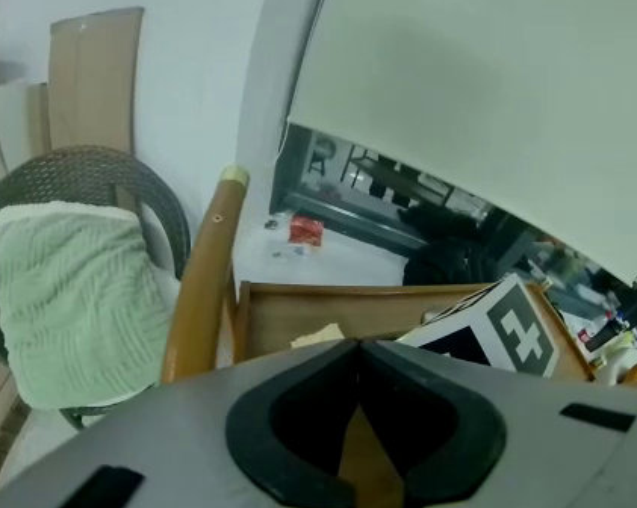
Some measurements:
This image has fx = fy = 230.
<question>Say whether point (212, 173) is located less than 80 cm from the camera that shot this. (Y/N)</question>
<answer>Y</answer>
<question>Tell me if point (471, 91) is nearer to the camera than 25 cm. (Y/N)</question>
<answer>N</answer>
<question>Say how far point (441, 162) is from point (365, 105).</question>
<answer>25.4 cm</answer>
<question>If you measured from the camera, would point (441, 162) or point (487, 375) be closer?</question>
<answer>point (487, 375)</answer>
